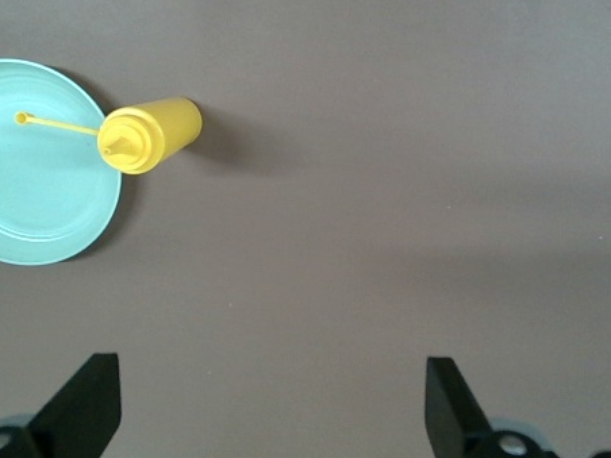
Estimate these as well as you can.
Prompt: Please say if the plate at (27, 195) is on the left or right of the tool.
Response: left

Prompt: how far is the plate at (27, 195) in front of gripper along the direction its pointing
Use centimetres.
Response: 35.4

